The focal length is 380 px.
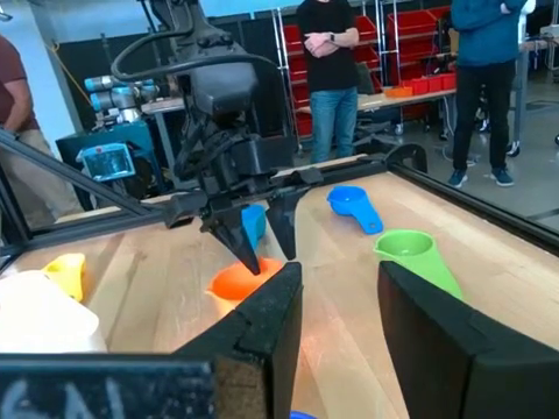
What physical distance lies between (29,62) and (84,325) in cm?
449.8

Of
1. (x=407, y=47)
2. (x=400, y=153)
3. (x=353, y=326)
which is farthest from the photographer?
(x=407, y=47)

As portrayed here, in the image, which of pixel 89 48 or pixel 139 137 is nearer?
pixel 139 137

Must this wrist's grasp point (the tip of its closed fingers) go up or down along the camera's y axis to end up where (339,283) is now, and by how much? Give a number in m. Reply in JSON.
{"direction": "down", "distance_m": 0.065}

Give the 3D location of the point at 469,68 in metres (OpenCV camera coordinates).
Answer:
(1.216, -0.903, 2.328)

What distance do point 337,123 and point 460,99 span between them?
2.872ft

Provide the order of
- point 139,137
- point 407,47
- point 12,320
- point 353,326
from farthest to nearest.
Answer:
1. point 407,47
2. point 139,137
3. point 12,320
4. point 353,326

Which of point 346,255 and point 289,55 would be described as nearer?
point 346,255

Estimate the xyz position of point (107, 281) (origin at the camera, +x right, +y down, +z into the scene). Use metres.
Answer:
(-0.239, 0.100, 0.540)

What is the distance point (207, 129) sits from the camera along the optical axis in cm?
38.9

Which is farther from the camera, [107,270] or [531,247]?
[107,270]

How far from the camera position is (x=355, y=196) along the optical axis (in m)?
0.604

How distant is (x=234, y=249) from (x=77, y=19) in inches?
177.31

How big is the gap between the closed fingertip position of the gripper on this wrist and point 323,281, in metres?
0.338

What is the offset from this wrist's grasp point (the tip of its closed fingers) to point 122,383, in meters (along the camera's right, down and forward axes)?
(-0.032, -0.003, -0.072)

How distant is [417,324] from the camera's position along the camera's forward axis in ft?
0.248

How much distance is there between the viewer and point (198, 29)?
0.373 m

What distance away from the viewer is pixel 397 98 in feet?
8.706

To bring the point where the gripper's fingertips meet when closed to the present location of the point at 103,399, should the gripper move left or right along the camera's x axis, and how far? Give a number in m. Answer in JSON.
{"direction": "left", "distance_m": 0.034}

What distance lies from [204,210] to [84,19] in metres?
4.465

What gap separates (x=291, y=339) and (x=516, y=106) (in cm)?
349.2

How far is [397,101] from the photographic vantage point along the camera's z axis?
262.5 centimetres

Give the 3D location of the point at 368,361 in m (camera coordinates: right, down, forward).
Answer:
(0.075, 0.127, 0.310)

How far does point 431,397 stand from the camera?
0.070 m

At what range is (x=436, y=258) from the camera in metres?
0.380

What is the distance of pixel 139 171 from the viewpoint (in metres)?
2.184

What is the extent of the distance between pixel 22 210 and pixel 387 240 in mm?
653
